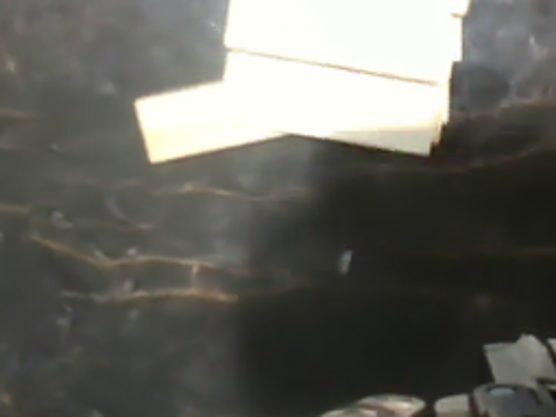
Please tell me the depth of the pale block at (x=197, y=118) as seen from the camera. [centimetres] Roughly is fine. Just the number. 37
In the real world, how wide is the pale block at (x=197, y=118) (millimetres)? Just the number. 25
